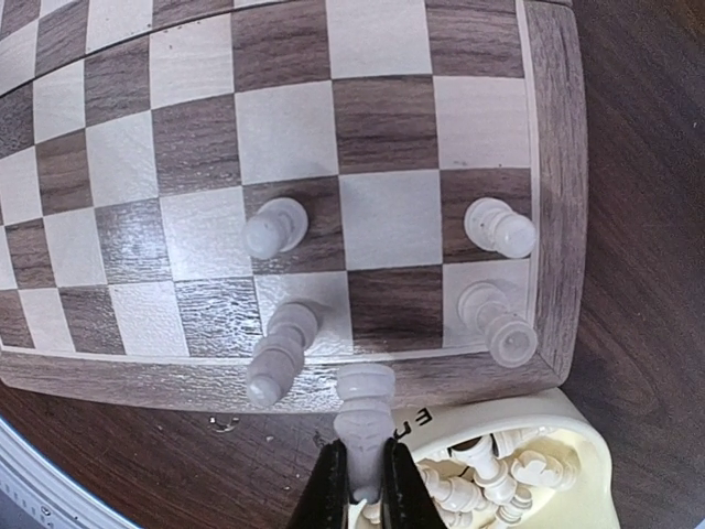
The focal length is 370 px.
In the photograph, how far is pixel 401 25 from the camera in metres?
0.10

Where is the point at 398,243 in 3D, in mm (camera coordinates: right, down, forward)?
(13, -6, 115)

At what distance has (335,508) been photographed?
0.07 metres

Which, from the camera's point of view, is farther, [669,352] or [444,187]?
[669,352]

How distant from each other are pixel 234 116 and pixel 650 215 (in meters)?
0.18

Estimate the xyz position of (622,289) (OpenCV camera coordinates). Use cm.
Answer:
(12.4, 1.3, 14.4)

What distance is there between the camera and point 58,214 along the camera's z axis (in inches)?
4.47

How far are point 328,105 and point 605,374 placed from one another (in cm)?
17.7

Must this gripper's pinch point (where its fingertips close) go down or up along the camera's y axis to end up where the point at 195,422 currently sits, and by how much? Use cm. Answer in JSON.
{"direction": "down", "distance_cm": 2.6}

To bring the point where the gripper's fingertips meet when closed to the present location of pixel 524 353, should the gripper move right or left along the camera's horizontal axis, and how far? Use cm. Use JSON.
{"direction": "right", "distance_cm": 4.3}

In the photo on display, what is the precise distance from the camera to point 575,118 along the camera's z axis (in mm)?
104

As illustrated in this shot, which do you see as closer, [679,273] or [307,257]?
[307,257]

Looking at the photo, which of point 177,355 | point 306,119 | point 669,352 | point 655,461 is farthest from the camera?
point 655,461

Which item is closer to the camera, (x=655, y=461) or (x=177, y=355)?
(x=177, y=355)

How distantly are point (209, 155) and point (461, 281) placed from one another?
0.09 meters

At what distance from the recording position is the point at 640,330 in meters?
0.15

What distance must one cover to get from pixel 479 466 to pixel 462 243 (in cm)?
9.9

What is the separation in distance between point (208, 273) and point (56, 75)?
0.10 m

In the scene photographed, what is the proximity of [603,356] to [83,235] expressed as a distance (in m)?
0.23

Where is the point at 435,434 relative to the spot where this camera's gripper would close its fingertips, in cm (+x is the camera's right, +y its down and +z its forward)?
(2.6, 0.8, 3.0)

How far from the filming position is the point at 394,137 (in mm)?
107

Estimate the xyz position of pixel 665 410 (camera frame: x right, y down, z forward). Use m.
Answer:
(0.190, 0.092, 0.163)

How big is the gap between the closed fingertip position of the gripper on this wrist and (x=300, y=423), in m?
0.08

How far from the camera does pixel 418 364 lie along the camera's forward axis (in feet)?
0.41

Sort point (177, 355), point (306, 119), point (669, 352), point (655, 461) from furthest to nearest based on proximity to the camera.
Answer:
point (655, 461)
point (669, 352)
point (177, 355)
point (306, 119)

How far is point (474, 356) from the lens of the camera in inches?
4.92

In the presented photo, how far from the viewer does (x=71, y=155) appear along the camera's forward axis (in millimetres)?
108
